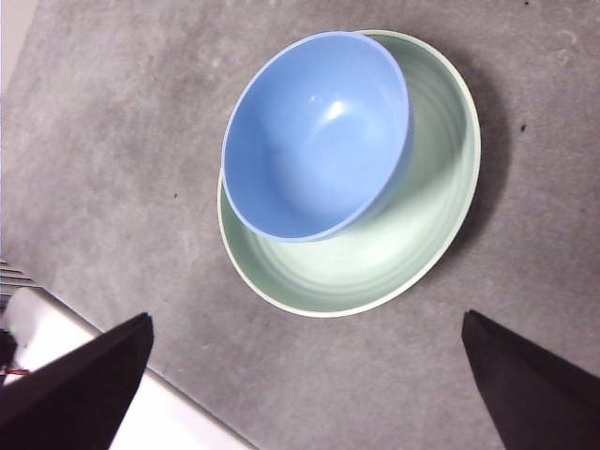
The spot at pixel (179, 417) or the spot at pixel (352, 284), farther from camera?
the spot at pixel (179, 417)

Which one is less deep in the scene, the spot at pixel (197, 193) or the spot at pixel (355, 231)?
the spot at pixel (355, 231)

Give me the direct distance from the spot at pixel (179, 417) to the spot at pixel (197, 193). Write numbers in words.
eight inches

If you measured from the camera, would the spot at pixel (158, 143) or the spot at pixel (500, 154) be closer?
the spot at pixel (500, 154)

Let me know the depth of the spot at pixel (134, 361). Write numbers in words.
four inches

